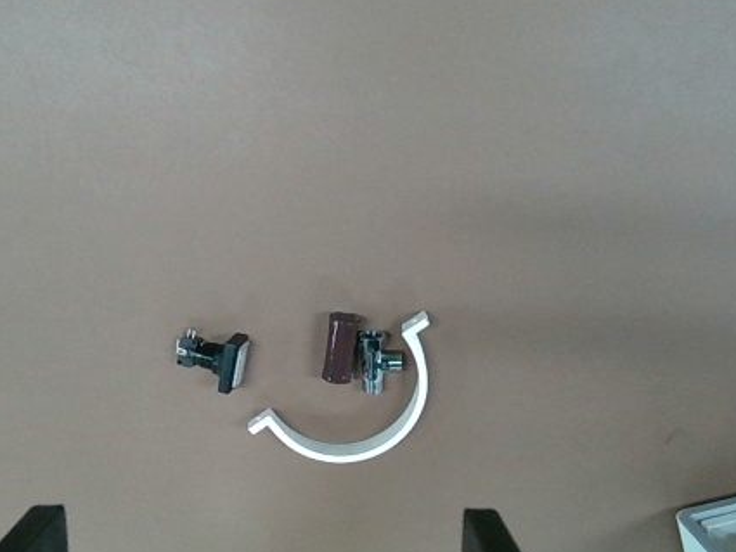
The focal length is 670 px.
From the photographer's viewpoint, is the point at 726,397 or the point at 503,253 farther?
the point at 726,397

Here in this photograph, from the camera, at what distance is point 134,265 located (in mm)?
601

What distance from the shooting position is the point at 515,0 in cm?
56.3

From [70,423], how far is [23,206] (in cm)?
21.6

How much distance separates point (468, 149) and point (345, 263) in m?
0.146

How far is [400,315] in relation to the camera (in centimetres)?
62.3

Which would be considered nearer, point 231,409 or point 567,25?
point 567,25

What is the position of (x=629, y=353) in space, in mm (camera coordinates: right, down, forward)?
(241, 73, 643)

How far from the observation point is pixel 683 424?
2.177ft

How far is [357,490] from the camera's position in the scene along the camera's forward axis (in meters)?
0.665

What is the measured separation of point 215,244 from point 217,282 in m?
0.035

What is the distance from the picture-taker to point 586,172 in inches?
23.62

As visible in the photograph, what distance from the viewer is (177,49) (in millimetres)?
559

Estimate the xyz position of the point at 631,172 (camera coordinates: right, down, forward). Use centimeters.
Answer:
(22.5, -8.9, 60.2)

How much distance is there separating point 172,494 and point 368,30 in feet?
1.567

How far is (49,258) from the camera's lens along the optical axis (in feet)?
1.953
